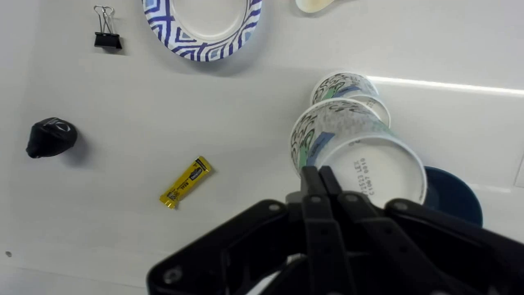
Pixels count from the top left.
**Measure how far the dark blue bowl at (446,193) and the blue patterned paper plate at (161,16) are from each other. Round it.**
The distance is about 18 inches.

